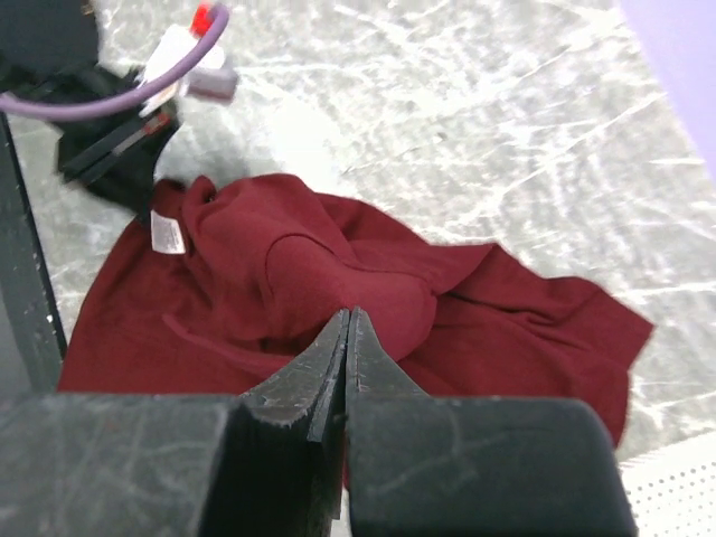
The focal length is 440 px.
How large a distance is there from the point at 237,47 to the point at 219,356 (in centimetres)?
33.6

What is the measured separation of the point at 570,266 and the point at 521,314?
0.276 ft

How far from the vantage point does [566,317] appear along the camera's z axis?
44.3 centimetres

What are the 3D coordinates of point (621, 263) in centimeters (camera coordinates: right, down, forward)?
(27.6, -0.3, 47.3)

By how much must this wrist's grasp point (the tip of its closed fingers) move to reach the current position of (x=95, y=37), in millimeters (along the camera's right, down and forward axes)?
(-148, -148, 96)

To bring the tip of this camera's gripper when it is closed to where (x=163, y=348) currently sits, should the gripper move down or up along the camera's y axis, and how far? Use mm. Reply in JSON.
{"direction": "down", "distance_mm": 56}

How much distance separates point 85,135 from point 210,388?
0.23 metres

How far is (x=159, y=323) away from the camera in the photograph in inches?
15.81

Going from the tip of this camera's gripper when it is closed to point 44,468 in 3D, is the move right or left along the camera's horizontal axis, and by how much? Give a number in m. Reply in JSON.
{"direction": "left", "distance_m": 0.018}

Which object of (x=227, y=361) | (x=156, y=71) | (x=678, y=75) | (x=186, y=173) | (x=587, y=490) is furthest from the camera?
(x=678, y=75)

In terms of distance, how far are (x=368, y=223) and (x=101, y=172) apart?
23.5cm

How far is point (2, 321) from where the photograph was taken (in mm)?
399

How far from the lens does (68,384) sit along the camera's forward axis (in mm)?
384

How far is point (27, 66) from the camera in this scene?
226mm

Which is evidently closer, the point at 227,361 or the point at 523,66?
the point at 227,361

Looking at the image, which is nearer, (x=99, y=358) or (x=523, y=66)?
(x=99, y=358)

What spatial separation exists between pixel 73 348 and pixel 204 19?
0.30m

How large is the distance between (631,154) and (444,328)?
0.30 m

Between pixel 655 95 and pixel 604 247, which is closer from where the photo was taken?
pixel 604 247

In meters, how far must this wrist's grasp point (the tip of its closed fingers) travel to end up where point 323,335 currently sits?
0.03

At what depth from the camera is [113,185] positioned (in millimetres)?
367

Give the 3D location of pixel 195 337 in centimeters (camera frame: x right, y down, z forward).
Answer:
(-15.1, 6.2, 38.5)

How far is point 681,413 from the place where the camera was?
44.5cm

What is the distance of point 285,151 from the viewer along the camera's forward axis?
0.46 metres

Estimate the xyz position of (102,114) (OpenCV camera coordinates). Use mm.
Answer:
(-180, -103, 296)

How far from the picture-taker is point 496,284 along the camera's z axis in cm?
44.3

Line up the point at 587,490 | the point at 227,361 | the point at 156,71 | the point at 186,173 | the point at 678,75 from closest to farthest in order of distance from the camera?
the point at 587,490 → the point at 156,71 → the point at 227,361 → the point at 186,173 → the point at 678,75
